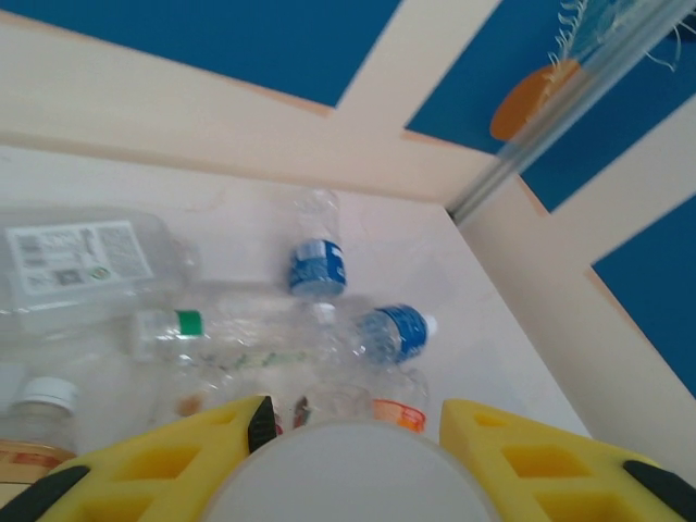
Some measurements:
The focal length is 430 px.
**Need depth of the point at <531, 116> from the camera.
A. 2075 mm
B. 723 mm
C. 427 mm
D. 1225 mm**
B

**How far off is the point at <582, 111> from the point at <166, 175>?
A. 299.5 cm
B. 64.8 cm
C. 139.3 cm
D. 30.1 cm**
B

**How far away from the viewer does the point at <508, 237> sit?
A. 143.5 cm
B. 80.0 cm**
B

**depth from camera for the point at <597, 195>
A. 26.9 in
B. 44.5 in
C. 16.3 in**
A

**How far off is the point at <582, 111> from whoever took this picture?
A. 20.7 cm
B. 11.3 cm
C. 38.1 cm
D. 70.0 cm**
D

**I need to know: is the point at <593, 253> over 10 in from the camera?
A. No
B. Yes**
B

